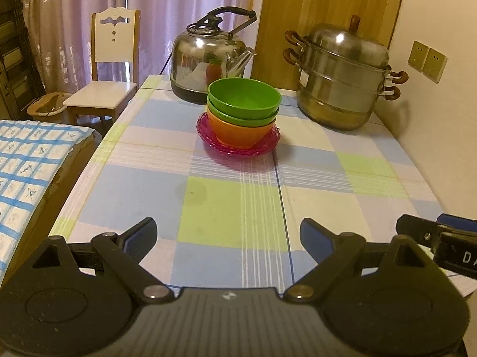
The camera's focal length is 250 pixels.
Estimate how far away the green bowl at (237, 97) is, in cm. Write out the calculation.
Physical span ≈ 14.6 cm
Opposite edges: (208, 92), (279, 104)
Span in the image = √((279 - 208)² + (104 - 92)²) = 72 px
Distance = focal length × physical span / span in the image = 250 × 14.6 / 72 = 50.7 cm
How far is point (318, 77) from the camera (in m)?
0.61
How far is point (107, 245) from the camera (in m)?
0.08
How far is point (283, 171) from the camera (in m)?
0.51
